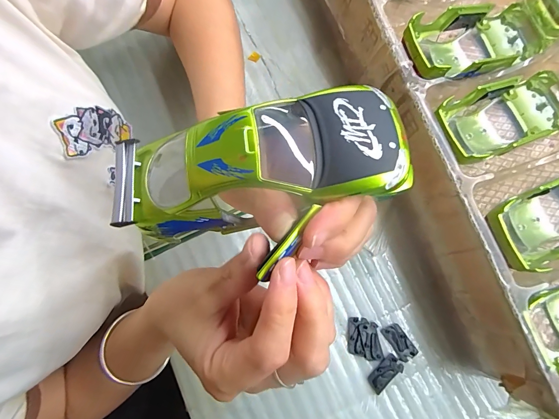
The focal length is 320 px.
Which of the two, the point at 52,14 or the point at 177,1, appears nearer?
the point at 52,14

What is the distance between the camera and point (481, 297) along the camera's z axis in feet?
0.749

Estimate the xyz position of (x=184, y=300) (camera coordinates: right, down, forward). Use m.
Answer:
(-0.048, 0.046, 0.160)

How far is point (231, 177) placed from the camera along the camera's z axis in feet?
0.416

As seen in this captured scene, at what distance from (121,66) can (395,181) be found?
0.336 metres

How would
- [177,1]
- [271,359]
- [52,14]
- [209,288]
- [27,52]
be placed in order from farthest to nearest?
[177,1], [52,14], [27,52], [209,288], [271,359]

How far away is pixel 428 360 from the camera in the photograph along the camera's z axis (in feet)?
0.948

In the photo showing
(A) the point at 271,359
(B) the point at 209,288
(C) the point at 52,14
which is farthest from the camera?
(C) the point at 52,14

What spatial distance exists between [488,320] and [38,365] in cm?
30.4

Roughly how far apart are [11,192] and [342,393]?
0.950 feet

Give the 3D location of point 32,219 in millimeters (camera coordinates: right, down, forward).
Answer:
(-147, 6, 189)

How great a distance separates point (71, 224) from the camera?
0.205m

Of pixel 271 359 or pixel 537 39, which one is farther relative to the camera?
pixel 537 39

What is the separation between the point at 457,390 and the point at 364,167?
0.883ft

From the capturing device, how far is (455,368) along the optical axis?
0.946ft

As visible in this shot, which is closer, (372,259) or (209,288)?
(209,288)

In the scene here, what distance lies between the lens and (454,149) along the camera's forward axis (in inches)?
9.09

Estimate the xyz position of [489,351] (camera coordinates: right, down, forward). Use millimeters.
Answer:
(154, 104, 232)

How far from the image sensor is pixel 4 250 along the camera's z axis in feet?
0.585

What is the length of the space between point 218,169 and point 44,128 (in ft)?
0.460

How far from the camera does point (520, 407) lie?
0.929 feet

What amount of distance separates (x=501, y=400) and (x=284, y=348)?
0.905ft

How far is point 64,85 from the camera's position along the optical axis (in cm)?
20.4
